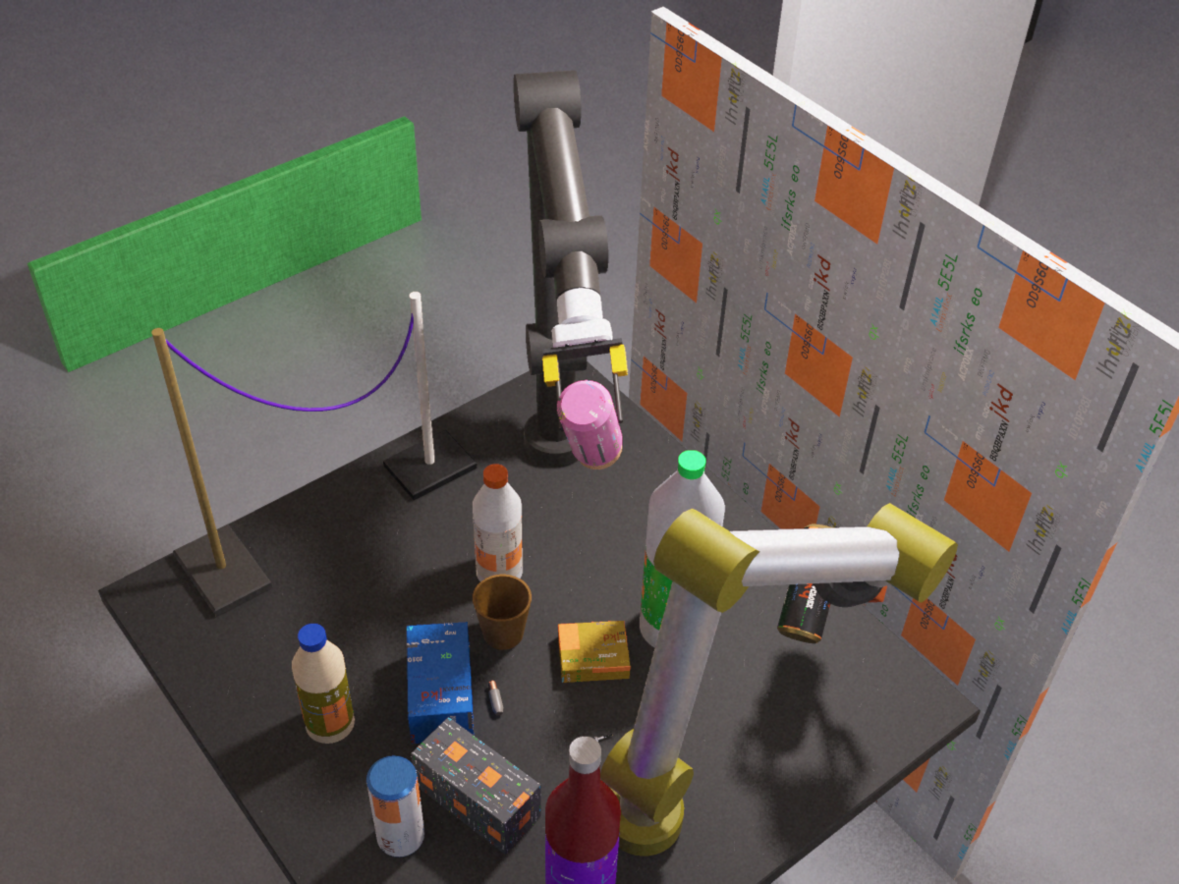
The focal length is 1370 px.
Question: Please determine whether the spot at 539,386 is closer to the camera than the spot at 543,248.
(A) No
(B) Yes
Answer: (A)

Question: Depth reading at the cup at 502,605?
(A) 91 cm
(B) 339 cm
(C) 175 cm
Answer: (C)

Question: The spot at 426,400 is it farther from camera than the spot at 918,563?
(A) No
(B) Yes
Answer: (B)

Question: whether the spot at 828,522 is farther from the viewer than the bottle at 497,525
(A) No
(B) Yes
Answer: (B)

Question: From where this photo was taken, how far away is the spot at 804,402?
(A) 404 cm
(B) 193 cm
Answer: (B)

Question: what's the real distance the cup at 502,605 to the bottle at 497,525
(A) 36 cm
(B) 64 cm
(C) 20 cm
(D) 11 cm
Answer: (D)

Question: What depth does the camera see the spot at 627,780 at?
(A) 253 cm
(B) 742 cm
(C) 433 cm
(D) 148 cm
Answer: (D)

